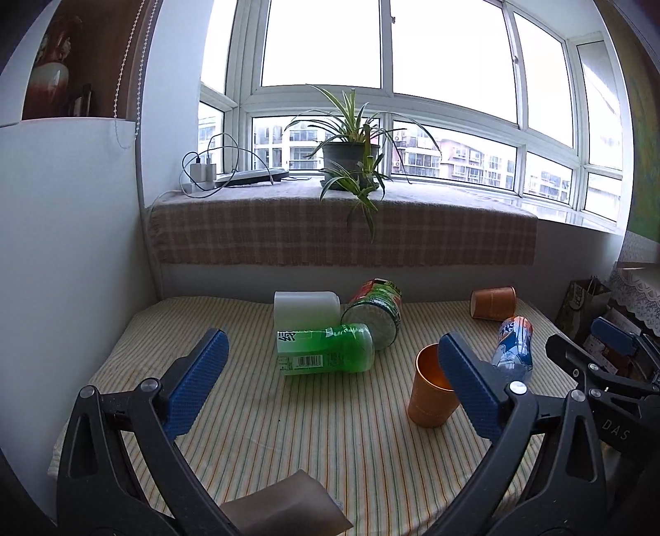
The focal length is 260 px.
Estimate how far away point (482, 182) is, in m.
1.206
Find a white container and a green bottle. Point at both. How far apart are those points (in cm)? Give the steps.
White container: at (296, 311), depth ≈ 34.7 cm
Green bottle: at (342, 349), depth ≈ 28.8 cm
Difference across the image ≈ 7.0 cm
Depth difference = 34.7 - 28.8 = 5.9 cm
Straight-line distance = sqrt(difference across the image^2 + depth difference^2) = sqrt(7.0^2 + 5.9^2) = 9.2 cm
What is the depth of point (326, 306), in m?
0.357
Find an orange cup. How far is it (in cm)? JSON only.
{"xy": [489, 304], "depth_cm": 39.7}
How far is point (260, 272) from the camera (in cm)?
49.6
